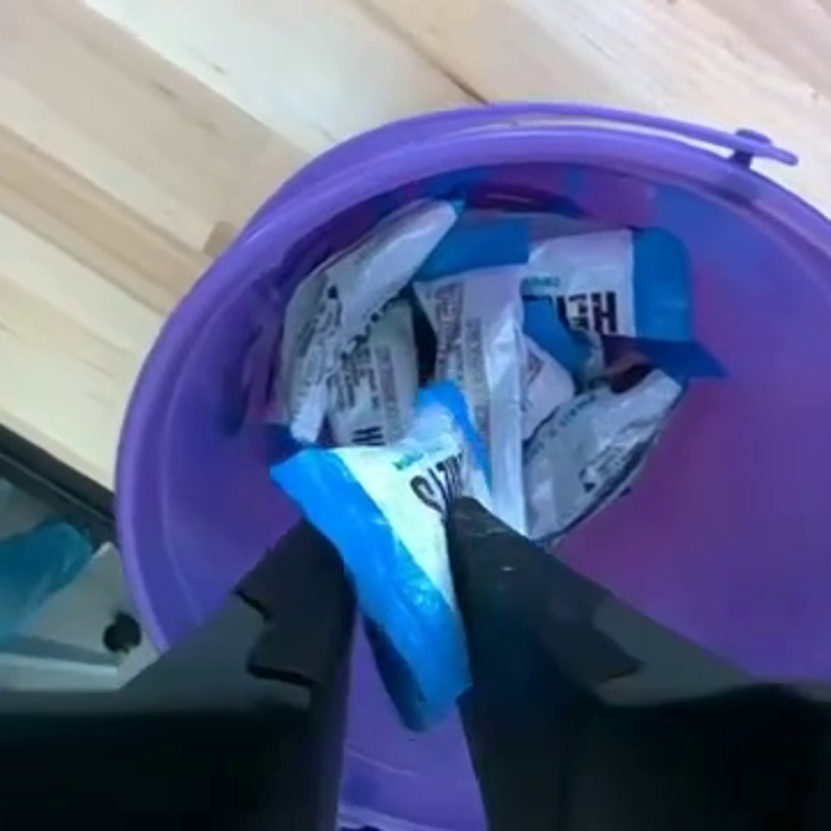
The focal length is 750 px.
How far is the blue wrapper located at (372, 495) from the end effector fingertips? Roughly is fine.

2 cm

